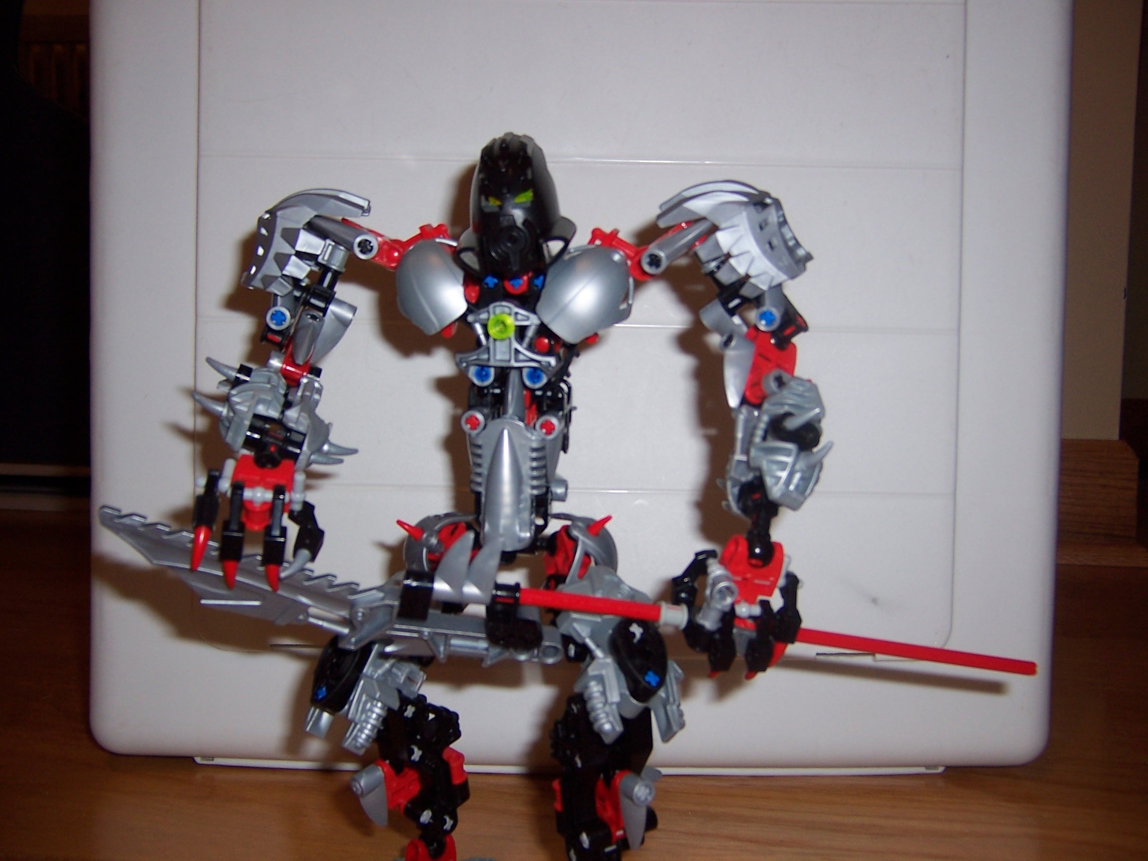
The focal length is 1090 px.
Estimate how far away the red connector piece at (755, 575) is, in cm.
33.2
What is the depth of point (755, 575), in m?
0.325
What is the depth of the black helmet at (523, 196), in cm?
34.2
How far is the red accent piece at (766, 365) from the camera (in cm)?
34.2
